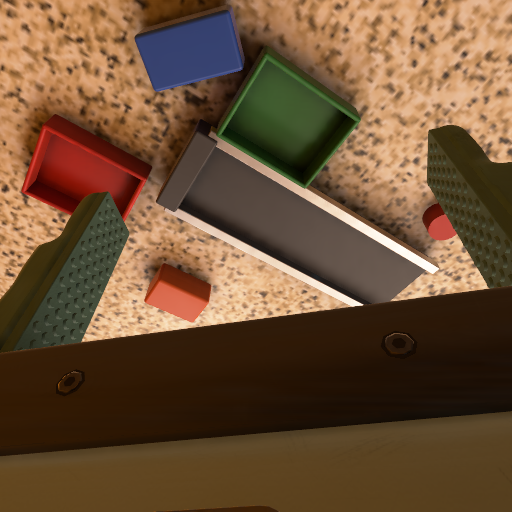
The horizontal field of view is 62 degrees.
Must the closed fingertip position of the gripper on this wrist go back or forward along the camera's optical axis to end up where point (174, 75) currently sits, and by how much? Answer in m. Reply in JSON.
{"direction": "forward", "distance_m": 0.158}

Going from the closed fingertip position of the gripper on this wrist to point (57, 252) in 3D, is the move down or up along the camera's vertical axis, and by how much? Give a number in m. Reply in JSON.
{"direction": "down", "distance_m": 0.024}

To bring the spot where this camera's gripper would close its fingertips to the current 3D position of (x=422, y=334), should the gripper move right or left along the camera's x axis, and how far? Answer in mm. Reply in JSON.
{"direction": "right", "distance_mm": 20}

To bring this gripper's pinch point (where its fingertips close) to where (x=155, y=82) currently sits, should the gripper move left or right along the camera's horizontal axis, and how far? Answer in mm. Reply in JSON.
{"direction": "left", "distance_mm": 77}

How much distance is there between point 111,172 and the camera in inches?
15.11

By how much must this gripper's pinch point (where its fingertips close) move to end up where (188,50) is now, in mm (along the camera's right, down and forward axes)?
(-51, -120, 147)

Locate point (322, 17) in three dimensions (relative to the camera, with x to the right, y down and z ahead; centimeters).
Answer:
(4.8, -17.4, 30.8)

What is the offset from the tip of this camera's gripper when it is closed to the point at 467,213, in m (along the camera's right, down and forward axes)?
(0.052, 0.014, -0.040)

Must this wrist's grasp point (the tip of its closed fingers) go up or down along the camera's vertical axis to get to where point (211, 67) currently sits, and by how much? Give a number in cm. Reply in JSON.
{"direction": "up", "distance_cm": 11.1}

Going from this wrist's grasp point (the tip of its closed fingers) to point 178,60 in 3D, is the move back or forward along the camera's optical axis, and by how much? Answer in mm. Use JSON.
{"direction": "forward", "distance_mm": 151}

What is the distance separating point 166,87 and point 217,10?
64 mm

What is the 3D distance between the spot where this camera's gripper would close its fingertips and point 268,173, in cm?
21.3

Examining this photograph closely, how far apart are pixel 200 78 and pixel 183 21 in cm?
3.8

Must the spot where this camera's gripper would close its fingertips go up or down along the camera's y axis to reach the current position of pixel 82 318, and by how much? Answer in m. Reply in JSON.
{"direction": "down", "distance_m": 0.043}

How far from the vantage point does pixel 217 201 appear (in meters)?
0.389

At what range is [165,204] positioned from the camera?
377 millimetres

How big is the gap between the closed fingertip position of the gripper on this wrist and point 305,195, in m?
0.226

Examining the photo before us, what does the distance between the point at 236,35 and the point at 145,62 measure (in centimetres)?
6.8

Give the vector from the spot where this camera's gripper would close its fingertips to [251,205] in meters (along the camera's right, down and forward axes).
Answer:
(-0.007, -0.022, 0.240)

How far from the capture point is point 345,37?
31.6cm
